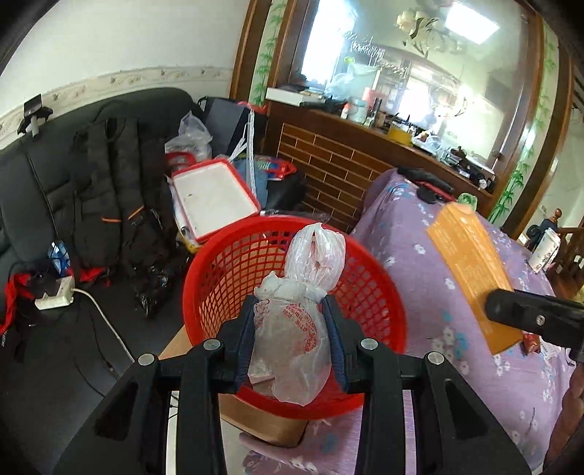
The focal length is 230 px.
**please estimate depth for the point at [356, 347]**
7.8 centimeters

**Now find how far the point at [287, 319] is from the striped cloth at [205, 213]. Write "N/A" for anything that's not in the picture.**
N/A

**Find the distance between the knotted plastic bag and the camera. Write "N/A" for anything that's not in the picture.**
9.7 centimeters

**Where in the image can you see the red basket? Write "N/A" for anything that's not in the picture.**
[262, 229]

